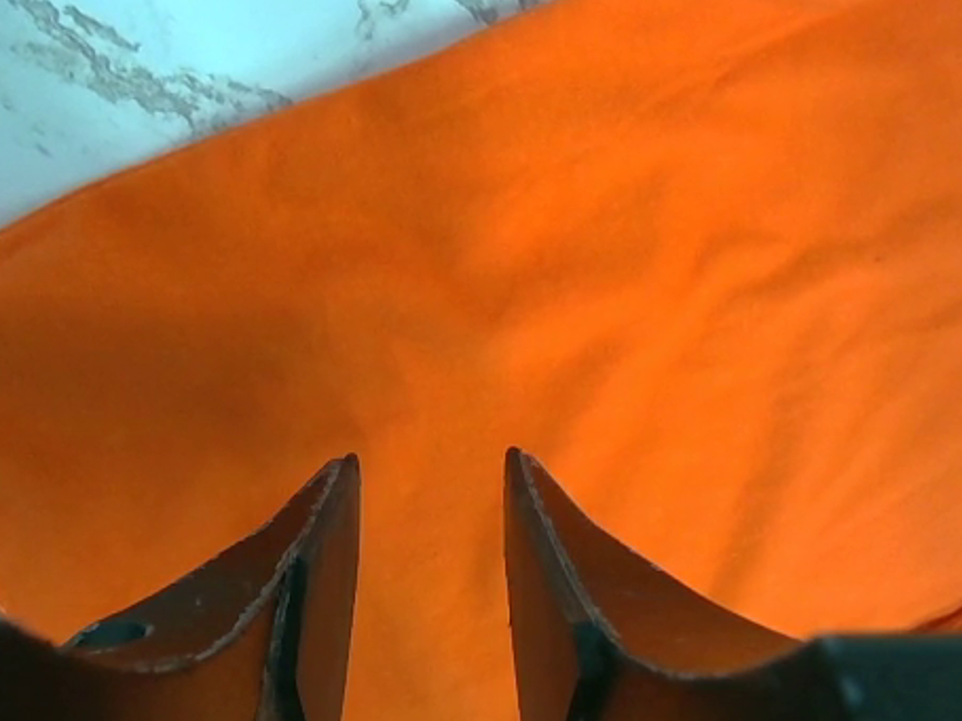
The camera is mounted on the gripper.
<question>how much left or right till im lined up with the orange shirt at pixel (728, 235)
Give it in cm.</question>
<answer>right: 6.7 cm</answer>
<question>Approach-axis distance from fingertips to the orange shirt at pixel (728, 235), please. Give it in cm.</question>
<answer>6.0 cm</answer>
